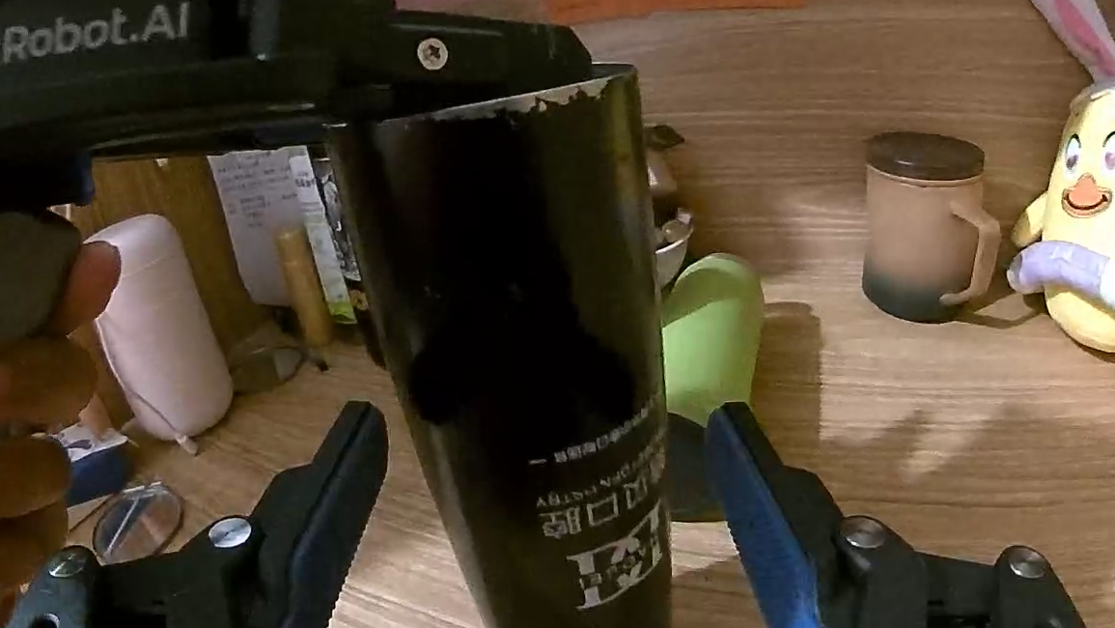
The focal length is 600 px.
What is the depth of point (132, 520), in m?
0.284
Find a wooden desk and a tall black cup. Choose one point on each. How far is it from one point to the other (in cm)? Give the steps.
Wooden desk: at (988, 494), depth ≈ 21.5 cm
Tall black cup: at (536, 397), depth ≈ 10.8 cm
Difference across the image ≈ 23.6 cm
Depth difference = 21.5 − 10.8 = 10.7 cm
Distance = √(difference across the image² + depth difference²) = √(23.6² + 10.7²) = 25.9 cm
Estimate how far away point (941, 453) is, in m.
0.250
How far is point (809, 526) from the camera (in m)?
0.078
